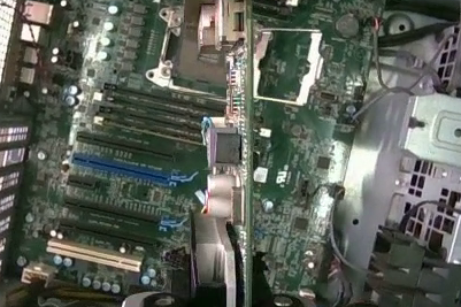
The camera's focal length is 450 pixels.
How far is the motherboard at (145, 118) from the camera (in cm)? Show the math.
Physical size ≈ 29.2 cm
Edges: (27, 96), (346, 157)
Size in the image = √((346 - 27)² + (157 - 96)²) = 325 px
Depth = focal length × physical size / size in the image = 450 × 29.2 / 325 = 40.4 cm
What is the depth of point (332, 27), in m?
0.401
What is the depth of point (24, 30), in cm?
37.9
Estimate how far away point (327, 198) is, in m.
0.409
